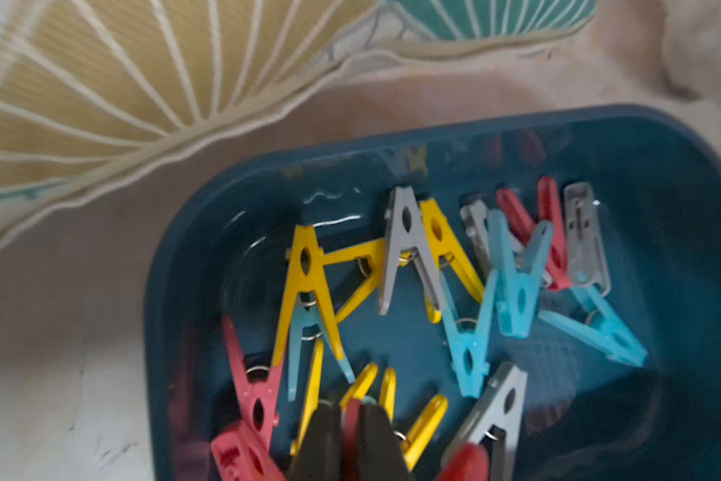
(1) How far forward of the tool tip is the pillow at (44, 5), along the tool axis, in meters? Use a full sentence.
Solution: The approach-axis offset between the TCP and the pillow at (44, 5) is 0.032 m.
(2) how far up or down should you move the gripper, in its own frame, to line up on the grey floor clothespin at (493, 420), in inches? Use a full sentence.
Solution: The TCP, moving up or down in the gripper frame to center on the grey floor clothespin at (493, 420), needs to go 3.5 in down.
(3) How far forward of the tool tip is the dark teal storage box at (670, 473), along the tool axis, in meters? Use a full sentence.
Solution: The approach-axis offset between the TCP and the dark teal storage box at (670, 473) is 0.054 m.
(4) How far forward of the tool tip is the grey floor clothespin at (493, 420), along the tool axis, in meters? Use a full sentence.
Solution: The approach-axis offset between the TCP and the grey floor clothespin at (493, 420) is 0.066 m.
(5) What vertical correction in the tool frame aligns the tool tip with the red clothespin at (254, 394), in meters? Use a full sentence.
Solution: The gripper's vertical error to the red clothespin at (254, 394), expressed in its own frame, is 0.065 m down.
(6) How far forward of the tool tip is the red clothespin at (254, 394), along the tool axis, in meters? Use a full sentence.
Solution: The approach-axis offset between the TCP and the red clothespin at (254, 394) is 0.061 m.
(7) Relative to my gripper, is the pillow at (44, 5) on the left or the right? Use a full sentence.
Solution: Relative to my fingers, the pillow at (44, 5) is on my left.
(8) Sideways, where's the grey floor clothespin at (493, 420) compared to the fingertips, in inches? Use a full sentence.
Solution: I need to move sideways to line up with the grey floor clothespin at (493, 420), and the move is 2.8 in right.
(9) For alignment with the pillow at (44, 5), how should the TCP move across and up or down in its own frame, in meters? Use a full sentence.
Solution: The in-plane displacement from the gripper axis to the pillow at (44, 5) amounts to 0.063 m left and 0.082 m up.
